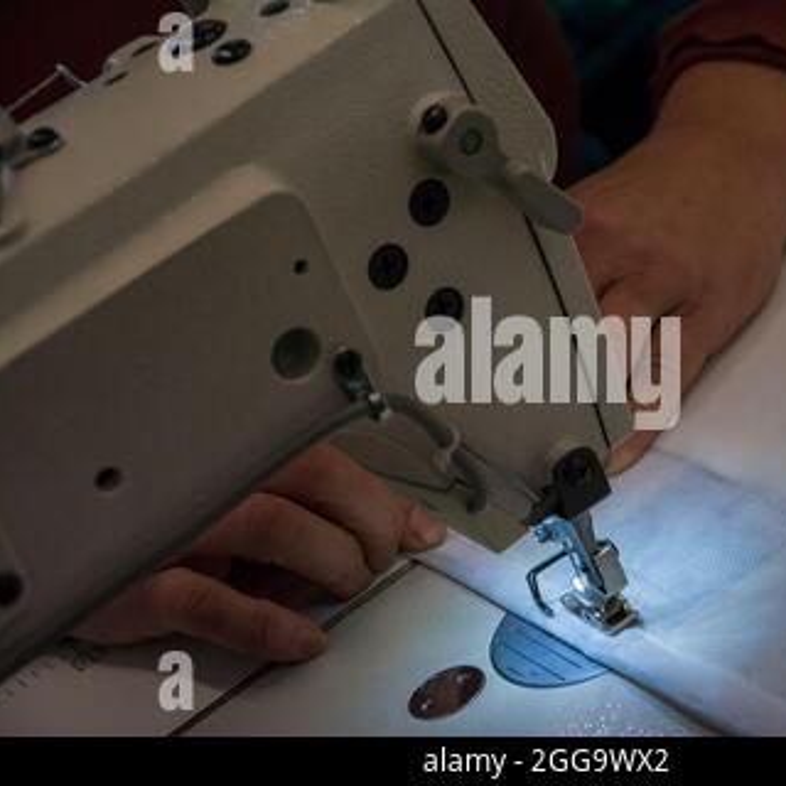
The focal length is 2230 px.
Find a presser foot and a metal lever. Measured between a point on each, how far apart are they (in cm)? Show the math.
Presser foot: at (588, 575), depth ≈ 68.3 cm
Metal lever: at (490, 163), depth ≈ 59.6 cm
Difference in the image plane ≈ 12.1 cm
Depth difference = 68.3 - 59.6 = 8.7 cm
Distance = √(difference in the image plane² + depth difference²) = √(12.1² + 8.7²) = 14.9 cm
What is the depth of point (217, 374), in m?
0.568
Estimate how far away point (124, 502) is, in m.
0.566
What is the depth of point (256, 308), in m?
0.567
